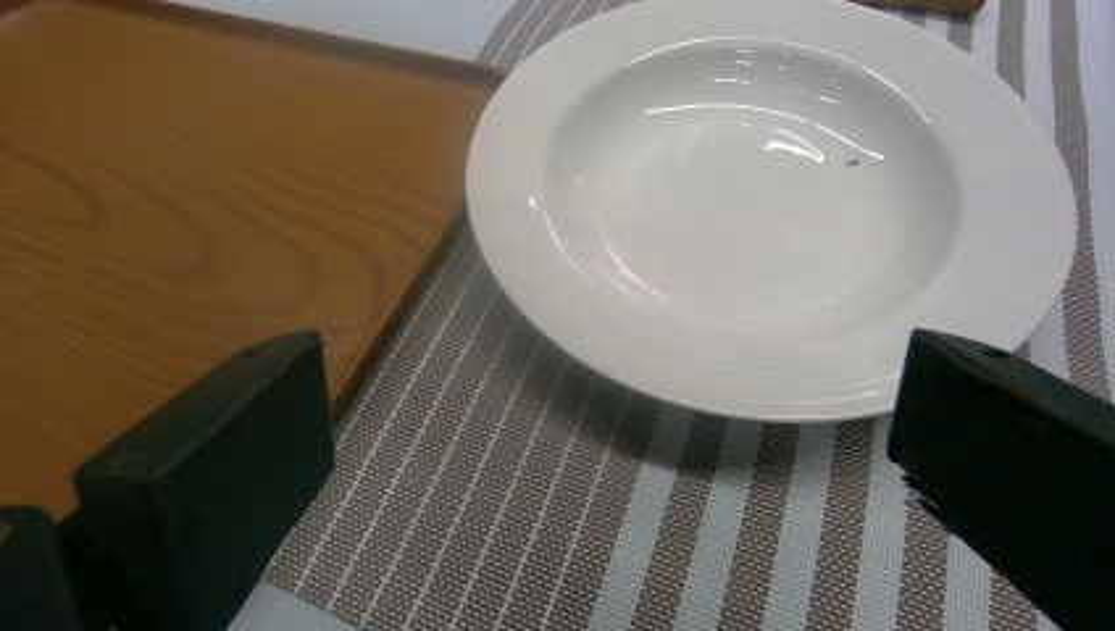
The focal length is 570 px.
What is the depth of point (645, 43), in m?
0.257
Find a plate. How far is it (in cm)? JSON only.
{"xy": [777, 198], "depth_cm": 23.2}
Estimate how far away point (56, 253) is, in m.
0.258
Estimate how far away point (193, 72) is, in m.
0.321
